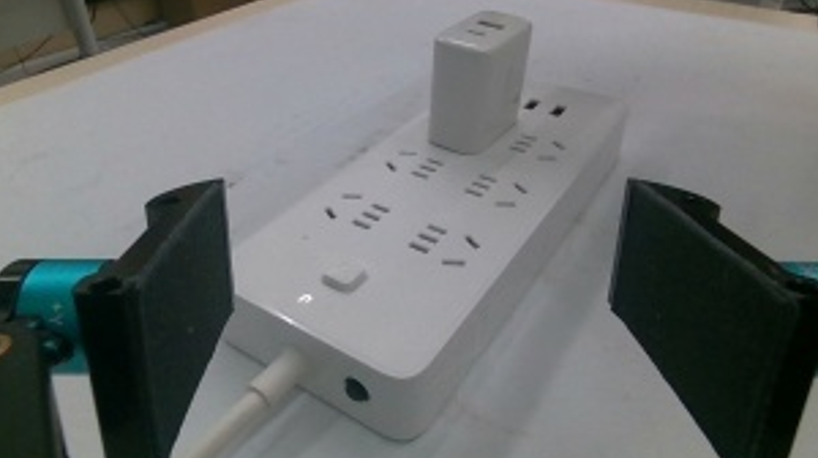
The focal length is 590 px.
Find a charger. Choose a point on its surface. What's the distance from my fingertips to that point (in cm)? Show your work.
Where the fingertips would meet: pixel (421, 251), depth ≈ 11.4 cm
Charger: pixel (481, 77), depth ≈ 24.1 cm
Ahead = object depth - fingertip depth = 24.1 - 11.4 = 12.7 cm
Right of the fingertips ≈ 3.5 cm
Down from the fingertips ≈ -6.3 cm
Straight-line distance = sqrt(ahead^2 + right^2 + down^2) = sqrt(12.7^2 + 3.5^2 + (-6.3)^2) = 14.6 cm
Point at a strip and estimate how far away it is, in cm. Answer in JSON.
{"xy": [434, 254], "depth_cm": 20.8}
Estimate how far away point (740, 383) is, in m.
0.077
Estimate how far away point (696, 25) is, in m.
0.487
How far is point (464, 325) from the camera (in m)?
0.186
